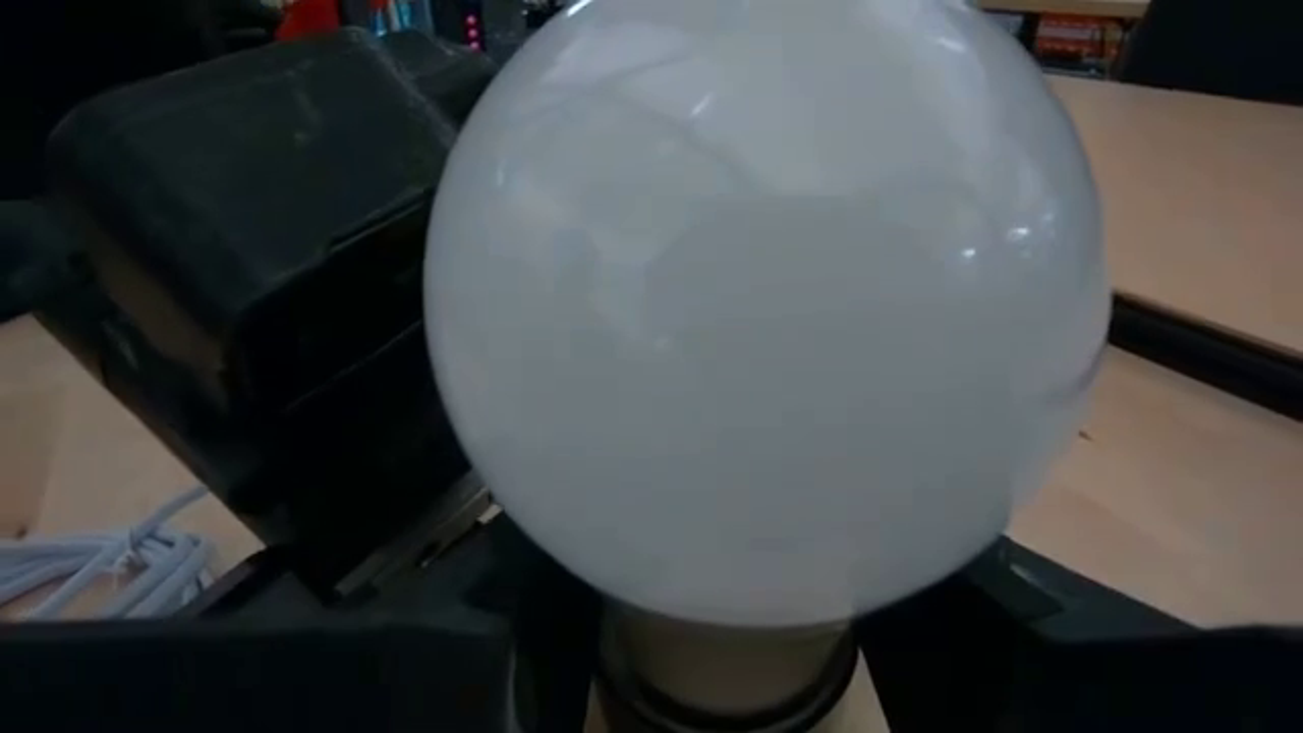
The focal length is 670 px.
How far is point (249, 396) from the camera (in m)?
0.094
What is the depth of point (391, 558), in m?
0.130
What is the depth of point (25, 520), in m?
0.257
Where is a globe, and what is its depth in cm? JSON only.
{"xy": [764, 306], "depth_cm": 5.2}
